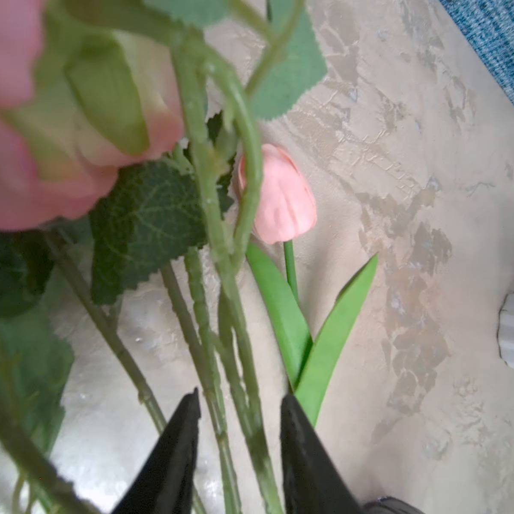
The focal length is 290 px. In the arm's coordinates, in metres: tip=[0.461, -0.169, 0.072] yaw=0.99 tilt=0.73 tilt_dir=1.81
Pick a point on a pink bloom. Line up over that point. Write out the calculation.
Pink bloom: at (287, 211)
Spot straight below the gripper: (190, 367)
Offset right in the image: about 0.031 m
Offset up in the image: about 0.067 m
Image right, in the arm's axes = (cos(yaw), sin(yaw)) = (cos(0.99), sin(0.99)) = (0.549, 0.836)
Image up, in the arm's axes = (-sin(yaw), cos(yaw)) = (-0.836, 0.549)
Move = offset right * image right + offset up * image up = 0.031 * (0.549, 0.836) + 0.067 * (-0.836, 0.549) = (-0.039, 0.063) m
New position = tip + move = (0.461, -0.169) + (-0.039, 0.063) = (0.422, -0.106) m
Distance to move = sqrt((-0.039)^2 + 0.063^2) = 0.074 m
Lined up before the move (within 0.02 m)? 0.074 >= 0.02, so no
